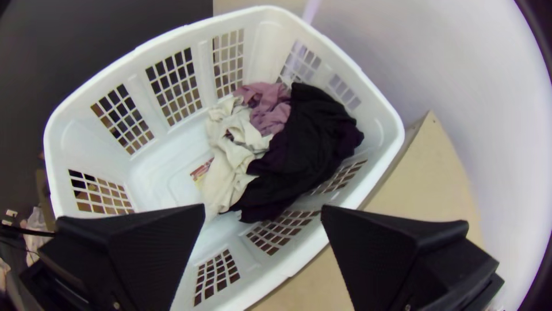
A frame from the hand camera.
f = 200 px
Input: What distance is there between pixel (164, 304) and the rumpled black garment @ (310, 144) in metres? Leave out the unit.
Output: 0.342
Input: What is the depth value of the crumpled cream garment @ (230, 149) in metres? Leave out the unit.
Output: 0.352
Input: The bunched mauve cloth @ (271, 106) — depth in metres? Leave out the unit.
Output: 0.463
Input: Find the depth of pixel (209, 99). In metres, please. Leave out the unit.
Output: 0.483
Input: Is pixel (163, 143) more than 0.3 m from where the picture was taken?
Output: yes
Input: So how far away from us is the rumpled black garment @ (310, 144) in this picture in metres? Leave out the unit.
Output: 0.362
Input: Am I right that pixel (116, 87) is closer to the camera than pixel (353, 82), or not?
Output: yes
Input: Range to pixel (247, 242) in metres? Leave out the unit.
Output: 0.315
